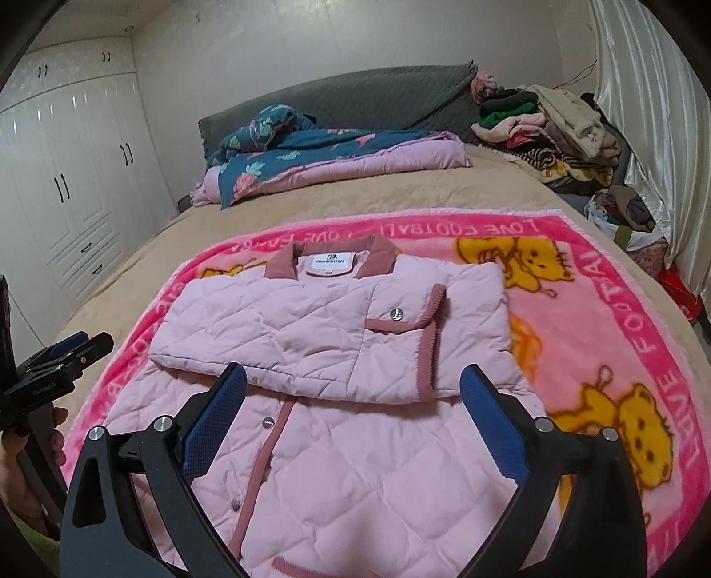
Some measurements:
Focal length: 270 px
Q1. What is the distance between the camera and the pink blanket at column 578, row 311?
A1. 12.1 in

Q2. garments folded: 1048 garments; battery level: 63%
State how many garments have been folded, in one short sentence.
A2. 1048 garments have been folded.

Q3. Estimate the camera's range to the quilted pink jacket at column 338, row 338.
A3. 11.2 in

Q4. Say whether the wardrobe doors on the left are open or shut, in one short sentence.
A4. The wardrobe doors are shut.

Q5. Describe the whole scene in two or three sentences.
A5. A bedroom is seen from a gripper camera, with a pink quilted garment laid out on a bright pink blanket on a large bed. Rolled or folded bedding lies near the grey headboard, and clothes are piled at the right. A white wardrobe stands on the left, and another black gripper held by a hand shows at the left edge.

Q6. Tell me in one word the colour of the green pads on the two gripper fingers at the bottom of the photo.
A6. Blue.

